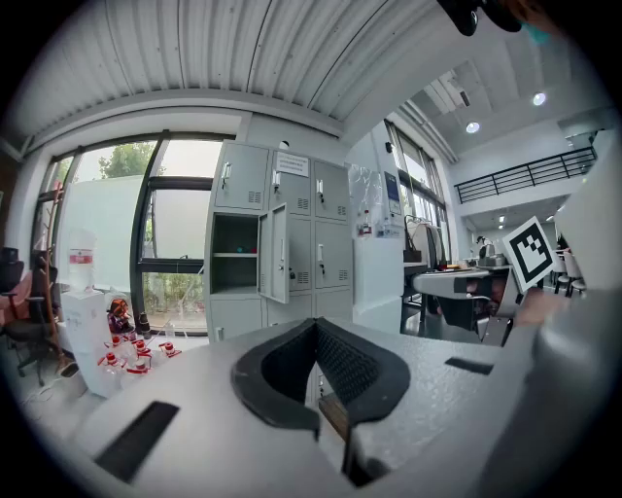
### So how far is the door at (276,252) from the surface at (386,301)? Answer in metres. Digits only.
0.94

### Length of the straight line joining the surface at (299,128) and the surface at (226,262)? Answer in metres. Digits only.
1.66

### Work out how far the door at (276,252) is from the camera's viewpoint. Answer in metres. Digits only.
0.64

